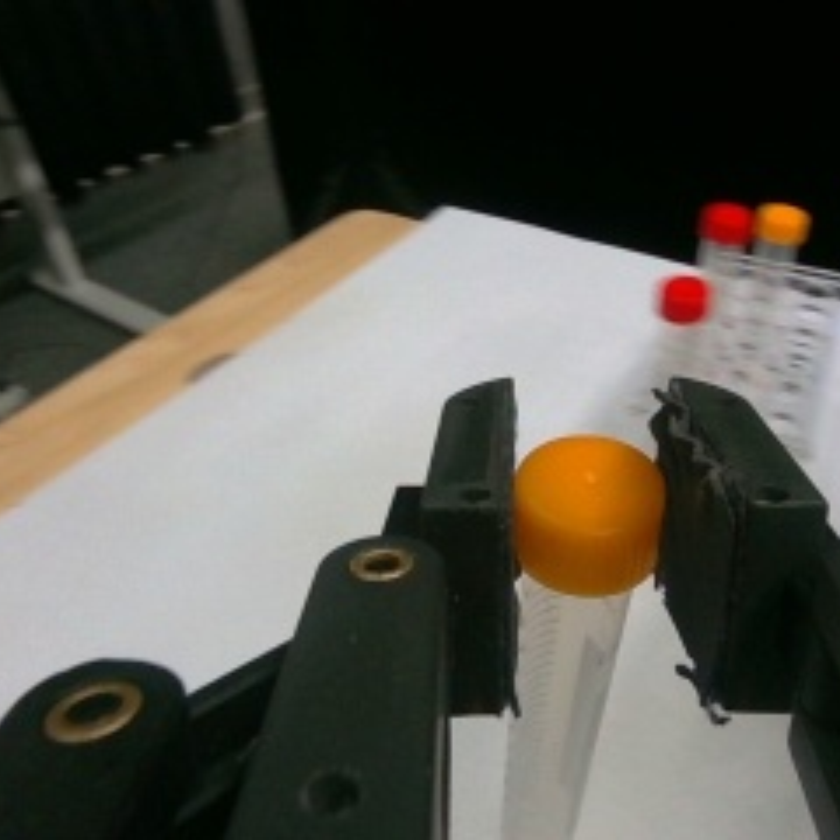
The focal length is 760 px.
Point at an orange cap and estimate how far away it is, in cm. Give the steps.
Pixel: (586, 481)
Endpoints: (589, 435), (589, 596)
Span in the image = 596 - 435 = 161 px
Real span ≈ 2.0 cm
Distance = focal length * real span / span in the image = 760 * 2.0 / 161 = 9.4 cm
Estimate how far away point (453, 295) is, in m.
0.539
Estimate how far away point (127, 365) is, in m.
0.508
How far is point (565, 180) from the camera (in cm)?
116.1
